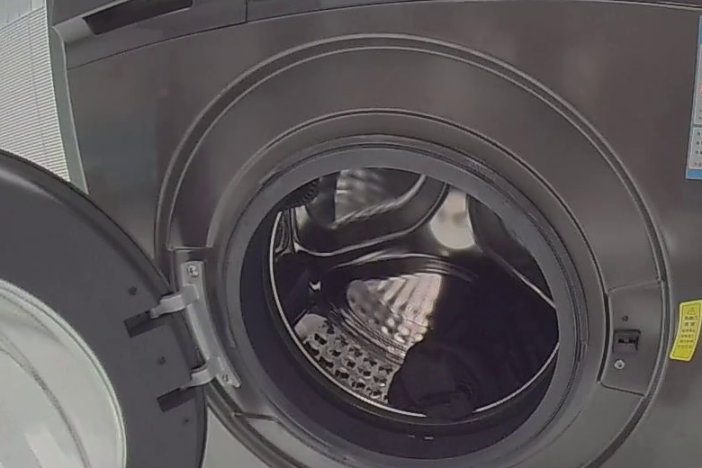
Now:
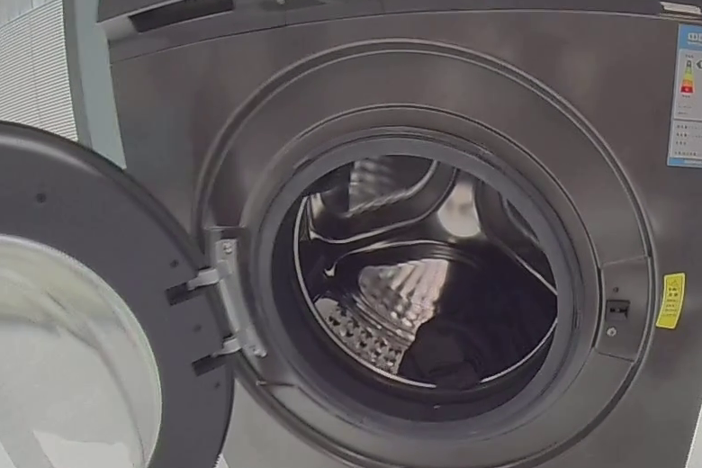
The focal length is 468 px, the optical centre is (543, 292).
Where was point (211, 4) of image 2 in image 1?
[170, 0]
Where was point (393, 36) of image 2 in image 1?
[369, 30]
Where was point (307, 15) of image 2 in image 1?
[274, 9]
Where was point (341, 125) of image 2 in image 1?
[313, 133]
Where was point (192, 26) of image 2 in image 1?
[150, 25]
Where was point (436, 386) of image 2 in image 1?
[428, 416]
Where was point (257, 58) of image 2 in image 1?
[219, 59]
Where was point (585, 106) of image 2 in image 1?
[591, 110]
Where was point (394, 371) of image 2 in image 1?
[382, 398]
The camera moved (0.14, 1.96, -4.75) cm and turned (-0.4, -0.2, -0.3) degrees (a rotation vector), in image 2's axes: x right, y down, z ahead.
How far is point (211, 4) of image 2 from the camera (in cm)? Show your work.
Match in image 1: (170, 0)
Lens distortion: too large to triangulate
Estimated depth ≈ 29.9 cm
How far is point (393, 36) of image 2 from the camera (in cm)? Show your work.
Match in image 1: (369, 30)
Lens distortion: too large to triangulate
Estimated depth ≈ 32.2 cm
